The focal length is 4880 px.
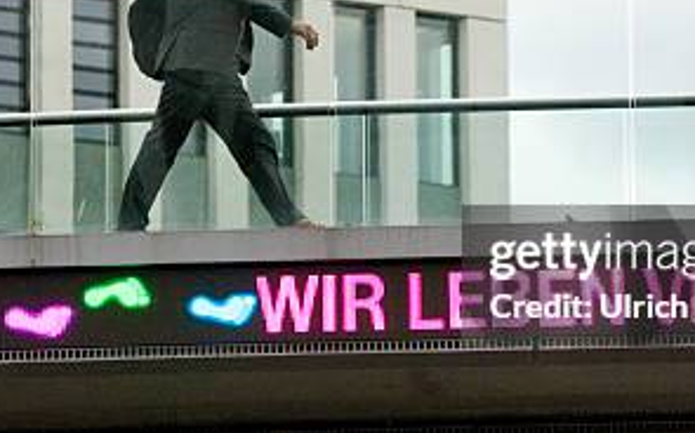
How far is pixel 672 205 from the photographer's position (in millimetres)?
22227

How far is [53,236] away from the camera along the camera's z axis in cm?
2260

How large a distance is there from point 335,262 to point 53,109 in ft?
5.52

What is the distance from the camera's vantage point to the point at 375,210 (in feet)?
73.8

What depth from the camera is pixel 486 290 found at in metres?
22.2

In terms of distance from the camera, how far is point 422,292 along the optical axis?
22.2 m

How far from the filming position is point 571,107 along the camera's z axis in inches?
893

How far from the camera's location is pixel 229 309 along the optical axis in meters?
22.4

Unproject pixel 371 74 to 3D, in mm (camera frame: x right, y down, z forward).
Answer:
(110, -664, 22711)

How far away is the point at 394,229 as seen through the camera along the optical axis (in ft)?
73.4

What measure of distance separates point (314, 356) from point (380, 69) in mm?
1466

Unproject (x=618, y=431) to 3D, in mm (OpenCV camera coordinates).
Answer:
(1345, 1070, 24232)

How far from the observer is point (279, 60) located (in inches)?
906

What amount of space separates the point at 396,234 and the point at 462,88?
878 mm

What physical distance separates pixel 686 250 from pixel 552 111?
1.05 metres

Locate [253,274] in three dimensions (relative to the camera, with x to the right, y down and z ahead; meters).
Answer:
(-0.43, 0.27, 22.41)

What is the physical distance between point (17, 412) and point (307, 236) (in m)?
2.40

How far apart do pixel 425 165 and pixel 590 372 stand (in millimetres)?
1246
